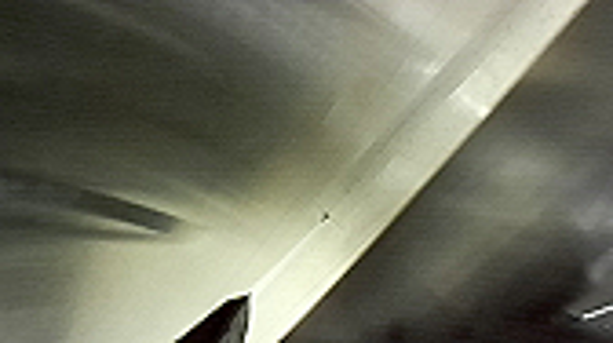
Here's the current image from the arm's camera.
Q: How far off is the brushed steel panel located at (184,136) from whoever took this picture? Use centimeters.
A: 9.9
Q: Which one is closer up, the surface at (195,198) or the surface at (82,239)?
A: surface at (82,239)
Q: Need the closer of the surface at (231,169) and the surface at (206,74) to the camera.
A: surface at (206,74)
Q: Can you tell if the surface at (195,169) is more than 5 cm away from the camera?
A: yes
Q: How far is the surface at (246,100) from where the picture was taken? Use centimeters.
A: 10.5
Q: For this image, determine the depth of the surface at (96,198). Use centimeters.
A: 9.2
